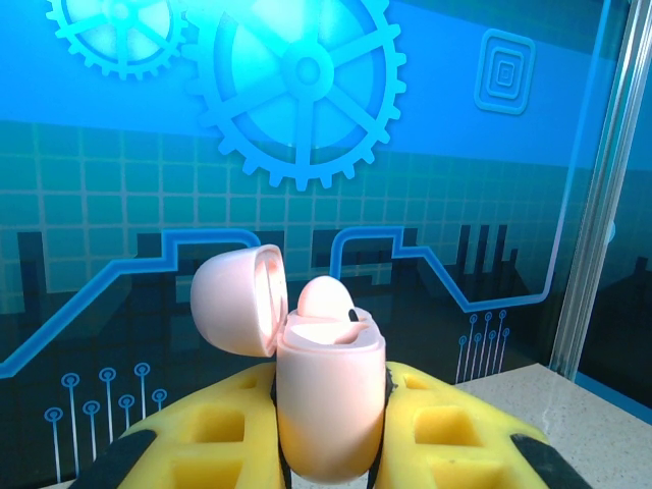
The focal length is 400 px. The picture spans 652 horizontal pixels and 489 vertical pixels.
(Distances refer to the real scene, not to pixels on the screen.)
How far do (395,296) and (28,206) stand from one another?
0.482 m

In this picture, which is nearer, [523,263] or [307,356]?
[307,356]

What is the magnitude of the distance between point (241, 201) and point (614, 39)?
718mm

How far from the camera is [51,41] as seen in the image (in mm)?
373

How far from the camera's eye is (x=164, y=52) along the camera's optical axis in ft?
1.360

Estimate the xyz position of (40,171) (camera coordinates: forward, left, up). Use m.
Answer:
(0.391, 0.285, 0.072)

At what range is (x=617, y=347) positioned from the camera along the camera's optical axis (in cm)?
74.9

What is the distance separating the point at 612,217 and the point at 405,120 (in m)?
0.482

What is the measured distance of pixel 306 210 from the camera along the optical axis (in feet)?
1.719

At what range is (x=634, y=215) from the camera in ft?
2.338

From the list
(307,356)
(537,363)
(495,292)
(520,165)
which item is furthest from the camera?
(537,363)

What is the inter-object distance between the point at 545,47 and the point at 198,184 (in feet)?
1.932

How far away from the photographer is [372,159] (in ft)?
1.803

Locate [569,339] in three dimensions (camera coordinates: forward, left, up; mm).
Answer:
(806, -501, -197)

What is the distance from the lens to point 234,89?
45.3 cm

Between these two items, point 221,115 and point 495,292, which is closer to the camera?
point 221,115

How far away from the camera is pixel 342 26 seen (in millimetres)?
490

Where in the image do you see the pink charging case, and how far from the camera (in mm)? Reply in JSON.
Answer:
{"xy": [331, 402], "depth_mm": 68}
